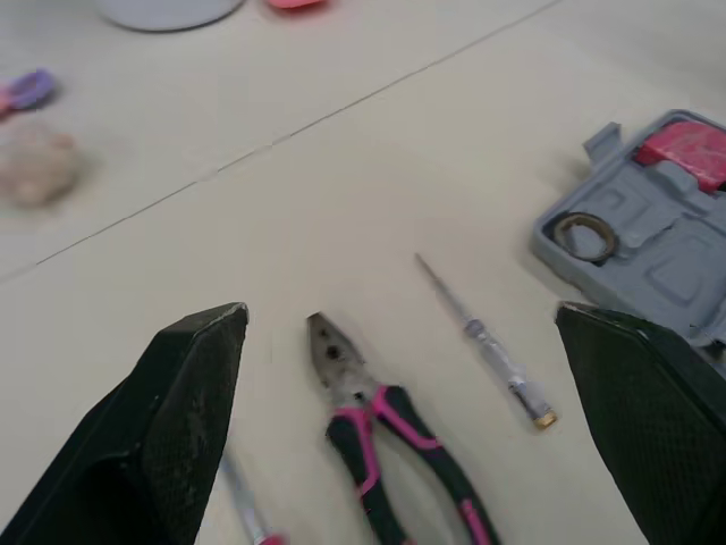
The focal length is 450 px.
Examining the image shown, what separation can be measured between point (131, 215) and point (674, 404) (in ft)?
1.138

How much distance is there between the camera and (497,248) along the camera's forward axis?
30.5 centimetres

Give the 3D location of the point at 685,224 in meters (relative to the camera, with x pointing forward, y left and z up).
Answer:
(0.309, -0.225, 0.035)

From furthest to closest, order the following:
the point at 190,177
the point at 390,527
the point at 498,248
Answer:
1. the point at 190,177
2. the point at 498,248
3. the point at 390,527

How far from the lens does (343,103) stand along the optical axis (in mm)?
397

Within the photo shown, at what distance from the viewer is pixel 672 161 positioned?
0.333 meters

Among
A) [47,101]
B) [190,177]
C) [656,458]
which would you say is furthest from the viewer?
[47,101]

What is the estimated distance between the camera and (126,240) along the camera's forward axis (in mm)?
315

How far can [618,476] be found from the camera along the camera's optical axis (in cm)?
7.8

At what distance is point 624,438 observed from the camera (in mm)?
76

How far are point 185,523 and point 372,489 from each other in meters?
0.166

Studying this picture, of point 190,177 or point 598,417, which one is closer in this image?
point 598,417

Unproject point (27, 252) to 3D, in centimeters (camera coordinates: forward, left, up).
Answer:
(30.9, 23.5, 1.5)

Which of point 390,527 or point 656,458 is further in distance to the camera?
point 390,527

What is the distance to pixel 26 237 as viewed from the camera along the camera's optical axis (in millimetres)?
316

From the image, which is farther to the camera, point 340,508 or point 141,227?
point 141,227

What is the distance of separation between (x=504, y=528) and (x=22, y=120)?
475mm

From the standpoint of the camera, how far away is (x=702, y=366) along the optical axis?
0.215ft

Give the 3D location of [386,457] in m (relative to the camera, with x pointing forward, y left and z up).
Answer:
(0.234, -0.012, -0.096)

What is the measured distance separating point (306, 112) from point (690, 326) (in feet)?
1.069

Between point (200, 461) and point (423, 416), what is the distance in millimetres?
189

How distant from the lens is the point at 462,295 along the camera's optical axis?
0.286 meters

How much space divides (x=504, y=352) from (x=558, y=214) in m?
0.110
